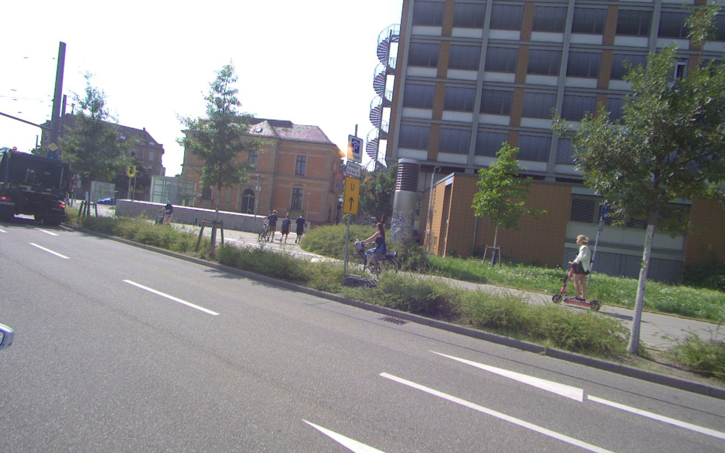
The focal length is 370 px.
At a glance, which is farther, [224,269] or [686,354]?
[224,269]

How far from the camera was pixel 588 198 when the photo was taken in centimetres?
2039

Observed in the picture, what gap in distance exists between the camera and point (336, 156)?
1947 inches

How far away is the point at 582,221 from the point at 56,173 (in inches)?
1061

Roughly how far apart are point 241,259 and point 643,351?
9.42m

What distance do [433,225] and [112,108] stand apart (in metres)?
20.5

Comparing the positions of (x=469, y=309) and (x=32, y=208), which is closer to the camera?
(x=469, y=309)

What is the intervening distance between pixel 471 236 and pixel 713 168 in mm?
16105

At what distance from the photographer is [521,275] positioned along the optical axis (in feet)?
45.3

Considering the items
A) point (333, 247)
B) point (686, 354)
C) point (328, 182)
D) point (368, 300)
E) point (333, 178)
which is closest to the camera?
point (686, 354)

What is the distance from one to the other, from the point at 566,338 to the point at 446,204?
18.1 m

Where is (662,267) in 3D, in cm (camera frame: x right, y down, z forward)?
(1575, 157, 1969)

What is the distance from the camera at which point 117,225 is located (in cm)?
1578

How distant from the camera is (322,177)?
46.8 meters

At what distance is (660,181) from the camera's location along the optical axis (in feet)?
19.5

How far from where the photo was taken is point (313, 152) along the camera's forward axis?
4703 centimetres

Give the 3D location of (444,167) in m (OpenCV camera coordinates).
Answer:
(7.27, -6.04, 33.88)

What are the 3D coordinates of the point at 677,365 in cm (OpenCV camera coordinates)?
(502, 198, 598)

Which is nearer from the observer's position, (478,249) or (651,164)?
(651,164)

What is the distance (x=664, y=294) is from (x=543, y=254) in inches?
330

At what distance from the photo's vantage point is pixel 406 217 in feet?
49.4

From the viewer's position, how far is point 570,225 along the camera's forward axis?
67.7 ft

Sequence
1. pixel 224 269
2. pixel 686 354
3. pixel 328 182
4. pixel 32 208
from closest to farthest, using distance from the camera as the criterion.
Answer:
1. pixel 686 354
2. pixel 224 269
3. pixel 32 208
4. pixel 328 182
